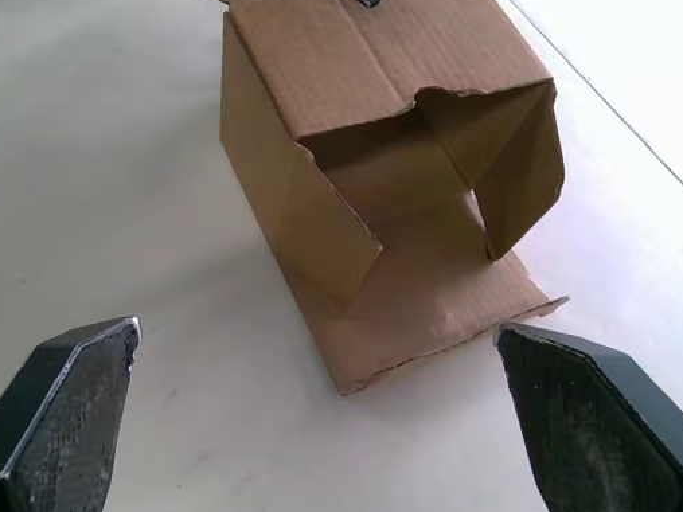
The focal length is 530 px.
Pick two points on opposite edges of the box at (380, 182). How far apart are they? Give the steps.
True span ≈ 11.4 cm
Opposite edges: (248, 196), (562, 164)
Span in pixels = √((562 − 248)² + (196 − 164)²) = 316 px
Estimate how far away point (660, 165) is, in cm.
24.5
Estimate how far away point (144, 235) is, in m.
0.205
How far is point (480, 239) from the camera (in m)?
0.219
